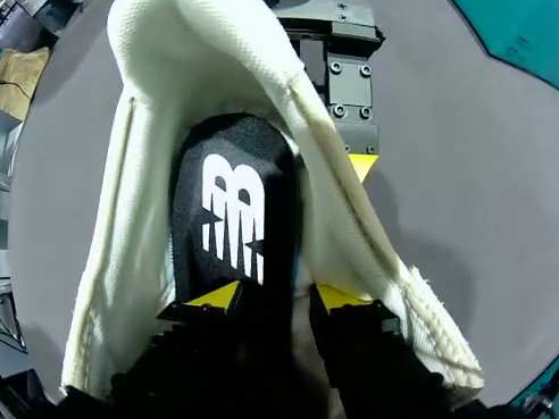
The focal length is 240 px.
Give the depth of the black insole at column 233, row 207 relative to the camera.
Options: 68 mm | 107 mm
107 mm
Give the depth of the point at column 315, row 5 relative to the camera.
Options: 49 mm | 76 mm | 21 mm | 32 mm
76 mm
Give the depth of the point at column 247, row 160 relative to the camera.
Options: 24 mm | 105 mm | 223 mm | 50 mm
105 mm
